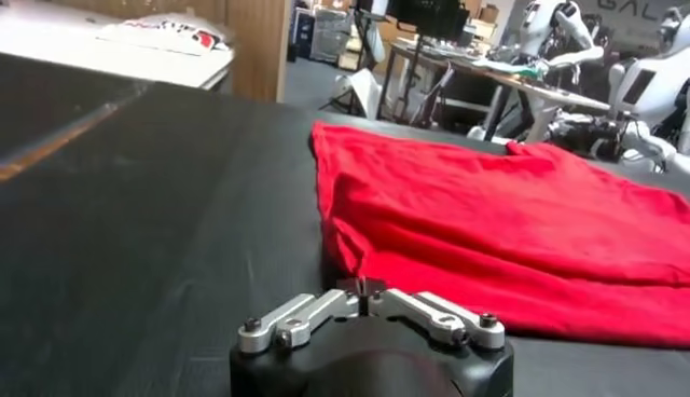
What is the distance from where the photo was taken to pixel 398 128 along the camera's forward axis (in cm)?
55.9

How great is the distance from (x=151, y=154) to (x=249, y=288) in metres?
0.19

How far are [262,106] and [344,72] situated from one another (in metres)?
5.33

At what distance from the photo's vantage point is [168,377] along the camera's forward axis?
15.3 cm

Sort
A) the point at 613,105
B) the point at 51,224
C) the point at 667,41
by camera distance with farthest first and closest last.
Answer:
the point at 613,105 > the point at 667,41 > the point at 51,224

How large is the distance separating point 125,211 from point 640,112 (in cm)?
219.4

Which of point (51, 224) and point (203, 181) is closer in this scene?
point (51, 224)

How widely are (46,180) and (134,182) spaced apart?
0.06 meters

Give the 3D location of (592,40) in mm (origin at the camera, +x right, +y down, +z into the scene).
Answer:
(1727, -1112, 2454)

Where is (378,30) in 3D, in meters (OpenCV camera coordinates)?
(0.338, -1.717, 3.595)

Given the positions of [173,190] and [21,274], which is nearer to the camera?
[21,274]

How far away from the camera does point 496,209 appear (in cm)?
36.0

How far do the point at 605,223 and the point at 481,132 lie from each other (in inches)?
110.96

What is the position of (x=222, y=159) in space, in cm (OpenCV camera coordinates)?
(-12.0, -4.0, 34.6)

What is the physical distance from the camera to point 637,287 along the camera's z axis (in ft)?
0.94

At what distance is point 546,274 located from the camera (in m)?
0.26

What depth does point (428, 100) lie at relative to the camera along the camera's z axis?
7.246 ft

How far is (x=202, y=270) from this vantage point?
0.21 meters

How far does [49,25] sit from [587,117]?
2259 millimetres

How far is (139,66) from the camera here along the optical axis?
0.60 meters

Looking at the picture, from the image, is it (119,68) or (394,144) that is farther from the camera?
(119,68)

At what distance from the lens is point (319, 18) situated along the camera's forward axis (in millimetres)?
5746

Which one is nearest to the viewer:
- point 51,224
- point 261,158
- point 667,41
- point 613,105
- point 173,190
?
point 51,224
